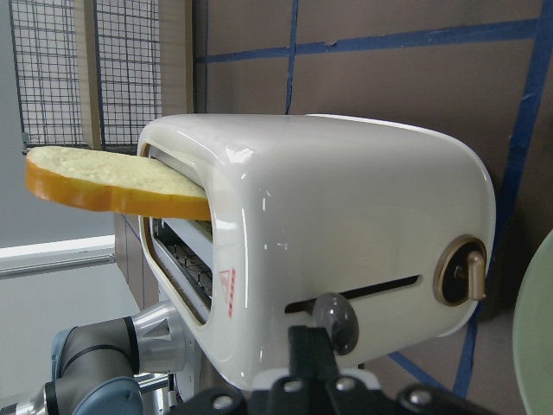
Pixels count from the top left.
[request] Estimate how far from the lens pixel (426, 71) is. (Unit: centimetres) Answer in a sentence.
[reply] I'd estimate 27 cm.
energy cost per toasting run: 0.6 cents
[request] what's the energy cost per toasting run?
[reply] 0.6 cents
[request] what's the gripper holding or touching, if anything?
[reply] Looks like the toaster's lever knob
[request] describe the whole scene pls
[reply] A cream-white toaster sits on a brown surface marked with blue tape, with a slice of bread sticking out of one slot. A black gripper is at the toaster's lever, and part of a robot arm shows nearby. There's a wire mesh panel in the background and the edge of a pale green round item at the side.
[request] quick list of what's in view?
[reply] A toaster, a bread slice, a black gripper, part of a robot arm, blue tape, wire mesh and the edge of a pale green round item.
